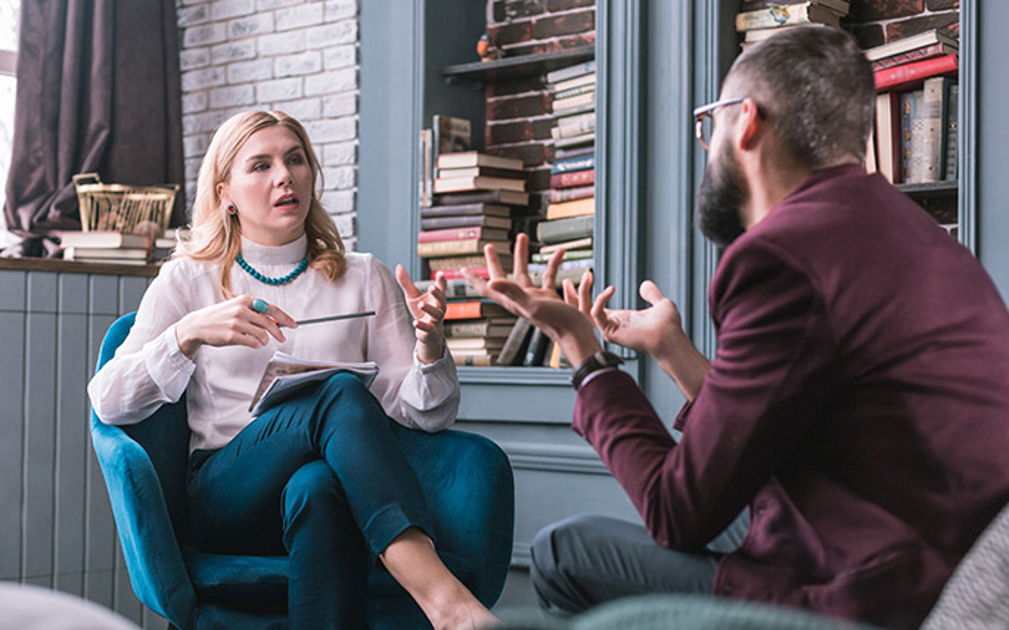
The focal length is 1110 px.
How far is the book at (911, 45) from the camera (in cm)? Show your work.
Opposite edges: (865, 55), (955, 40)
Actual size ≈ 22.8 cm
Size in the image = √((955 - 865)² + (55 - 40)²) = 91 px
Distance from the camera = focal length × actual size / size in the image = 1110 × 22.8 / 91 = 278.1 cm
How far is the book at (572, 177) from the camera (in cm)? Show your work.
Opposite edges: (549, 182), (595, 176)
Actual size ≈ 13.9 cm
Size in the image = √((595 - 549)² + (182 - 176)²) = 46 px
Distance from the camera = focal length × actual size / size in the image = 1110 × 13.9 / 46 = 335.4 cm
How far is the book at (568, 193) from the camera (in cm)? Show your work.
Opposite edges: (548, 197), (594, 192)
Actual size ≈ 14.2 cm
Size in the image = √((594 - 548)² + (197 - 192)²) = 46 px
Distance from the camera = focal length × actual size / size in the image = 1110 × 14.2 / 46 = 342.7 cm
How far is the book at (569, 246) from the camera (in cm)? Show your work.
Opposite edges: (539, 252), (593, 242)
Actual size ≈ 16.6 cm
Size in the image = √((593 - 539)² + (252 - 242)²) = 55 px
Distance from the camera = focal length × actual size / size in the image = 1110 × 16.6 / 55 = 335.0 cm
